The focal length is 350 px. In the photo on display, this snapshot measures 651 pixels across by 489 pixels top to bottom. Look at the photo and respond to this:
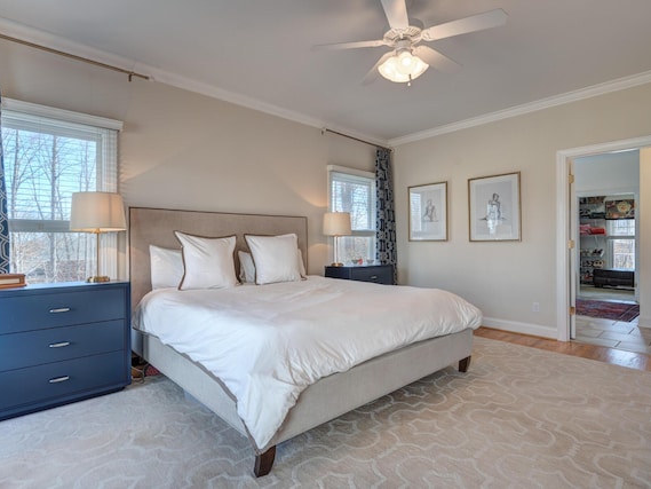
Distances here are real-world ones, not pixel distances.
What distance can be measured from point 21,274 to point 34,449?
120 cm

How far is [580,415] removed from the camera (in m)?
2.26

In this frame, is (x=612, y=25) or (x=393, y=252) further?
(x=393, y=252)

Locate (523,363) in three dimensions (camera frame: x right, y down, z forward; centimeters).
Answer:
(181, 109, 323)

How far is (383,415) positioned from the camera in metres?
2.30

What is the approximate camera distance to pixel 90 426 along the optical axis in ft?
7.12

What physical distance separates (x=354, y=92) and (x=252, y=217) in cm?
175

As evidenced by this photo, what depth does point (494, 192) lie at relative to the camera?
14.9 ft

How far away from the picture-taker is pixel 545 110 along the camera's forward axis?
4.10 meters

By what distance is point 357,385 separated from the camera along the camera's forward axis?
207 centimetres

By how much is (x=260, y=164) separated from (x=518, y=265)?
3.37 metres

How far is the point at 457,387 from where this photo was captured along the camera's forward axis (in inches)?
107

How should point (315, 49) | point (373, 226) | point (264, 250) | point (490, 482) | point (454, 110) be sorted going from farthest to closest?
point (373, 226) → point (454, 110) → point (264, 250) → point (315, 49) → point (490, 482)

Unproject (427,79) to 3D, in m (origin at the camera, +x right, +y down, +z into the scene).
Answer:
(1.01, -1.63, 3.50)

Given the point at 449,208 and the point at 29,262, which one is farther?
the point at 449,208

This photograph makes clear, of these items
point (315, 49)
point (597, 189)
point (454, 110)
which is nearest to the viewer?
point (315, 49)

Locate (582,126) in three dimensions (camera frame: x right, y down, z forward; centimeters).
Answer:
(281, -129, 384)

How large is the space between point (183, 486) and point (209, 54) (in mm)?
3101

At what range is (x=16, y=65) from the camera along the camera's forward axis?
270 cm

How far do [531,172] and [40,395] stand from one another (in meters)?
5.09

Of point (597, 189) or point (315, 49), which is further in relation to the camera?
point (597, 189)

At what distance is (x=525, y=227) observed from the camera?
169 inches

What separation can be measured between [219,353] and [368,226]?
3792 millimetres
